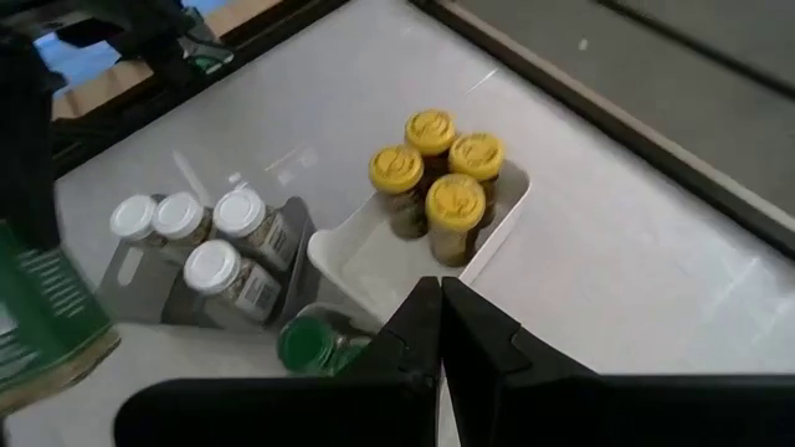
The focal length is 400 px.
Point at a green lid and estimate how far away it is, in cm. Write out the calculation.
Position in the image: (307, 335)
Edge pixels: (278, 345), (333, 345)
Apparent span = 333 - 278 = 55 px
True span: about 4.4 cm
Distance = focal length * true span / apparent span = 400 * 4.4 / 55 = 32.0 cm
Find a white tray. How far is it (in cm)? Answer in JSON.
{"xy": [374, 265], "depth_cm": 44.6}
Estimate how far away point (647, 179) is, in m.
0.45
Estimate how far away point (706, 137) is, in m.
1.43
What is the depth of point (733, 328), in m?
0.37
